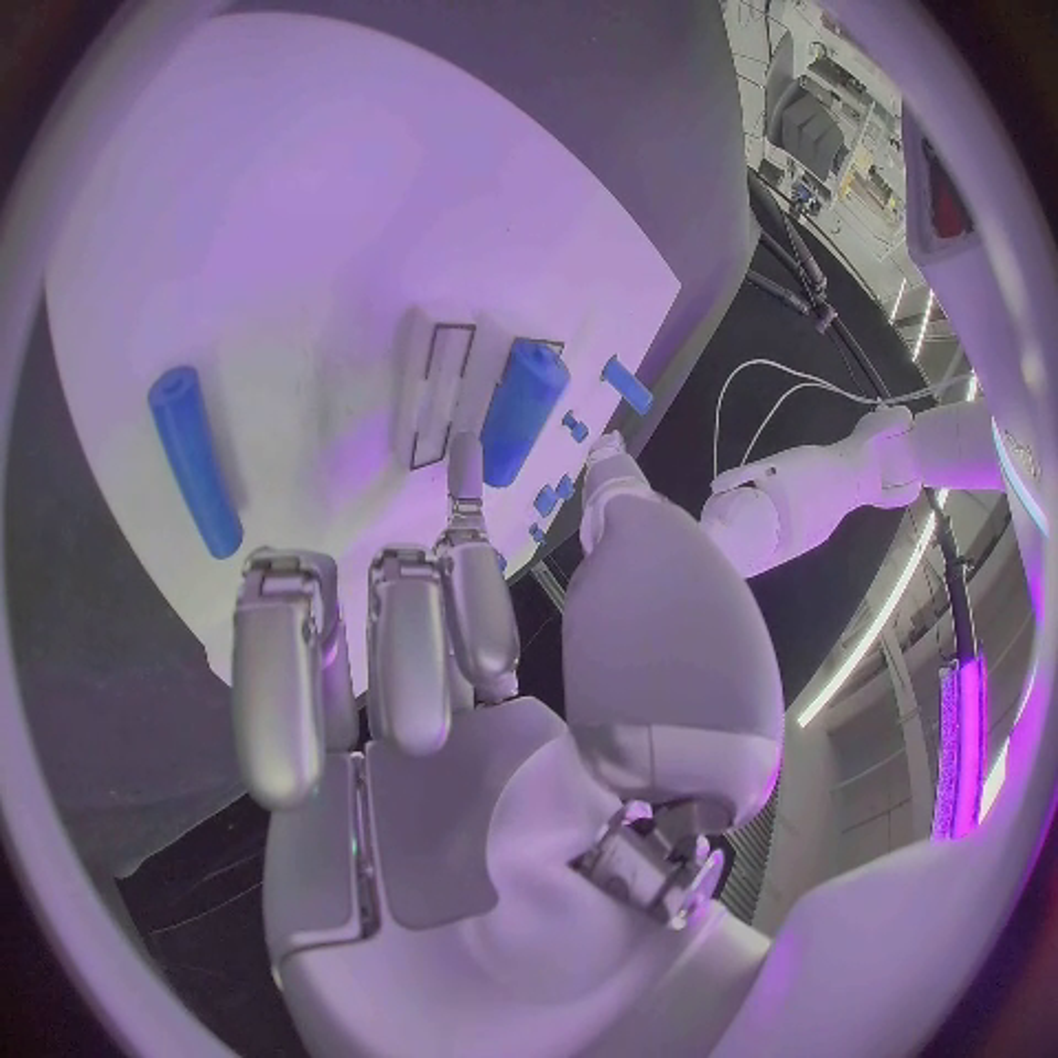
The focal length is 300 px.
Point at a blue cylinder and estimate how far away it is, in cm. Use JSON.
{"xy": [534, 380], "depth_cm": 11.6}
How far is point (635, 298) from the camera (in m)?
0.194
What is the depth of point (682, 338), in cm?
36.5
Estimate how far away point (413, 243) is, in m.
0.074
